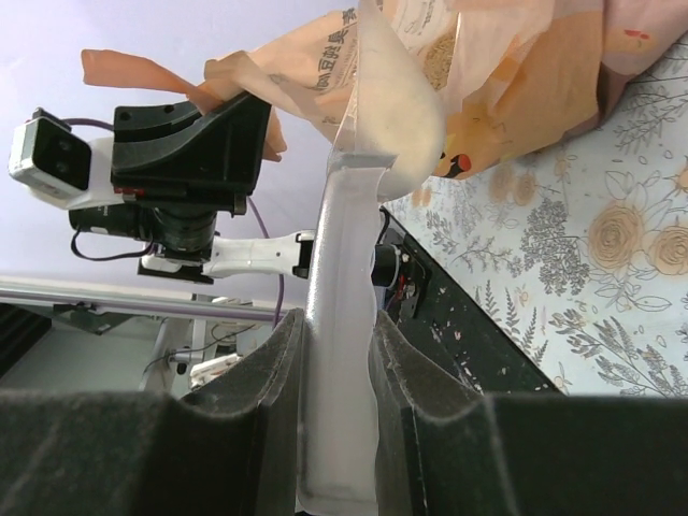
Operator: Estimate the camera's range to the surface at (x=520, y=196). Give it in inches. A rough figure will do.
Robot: That's 14 in.
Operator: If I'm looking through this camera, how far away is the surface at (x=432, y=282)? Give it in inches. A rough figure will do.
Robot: It's roughly 21 in from the lens.
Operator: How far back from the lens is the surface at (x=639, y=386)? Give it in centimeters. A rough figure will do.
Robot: Approximately 23 cm.
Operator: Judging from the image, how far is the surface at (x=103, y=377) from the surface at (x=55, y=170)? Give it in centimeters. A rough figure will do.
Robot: I'd say 361 cm.
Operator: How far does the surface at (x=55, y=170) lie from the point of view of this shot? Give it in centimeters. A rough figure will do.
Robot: Maybe 28 cm.
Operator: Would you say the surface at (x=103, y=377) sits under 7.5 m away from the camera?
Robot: Yes.
